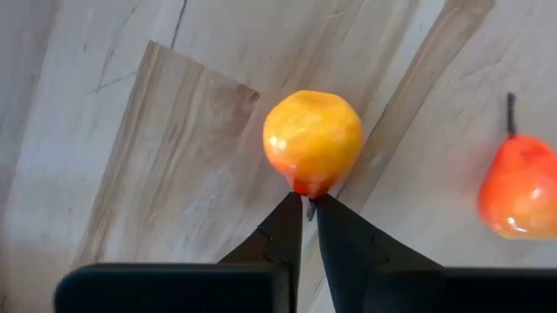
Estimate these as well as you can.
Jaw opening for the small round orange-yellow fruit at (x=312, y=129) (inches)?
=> 1.2 inches
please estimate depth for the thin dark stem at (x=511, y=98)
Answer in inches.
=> 3.9 inches
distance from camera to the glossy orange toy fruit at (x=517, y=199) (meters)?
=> 0.088 meters
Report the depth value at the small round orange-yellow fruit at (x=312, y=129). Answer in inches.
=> 3.4 inches
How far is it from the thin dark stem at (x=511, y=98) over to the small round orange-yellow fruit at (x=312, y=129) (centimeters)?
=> 7.5 centimeters
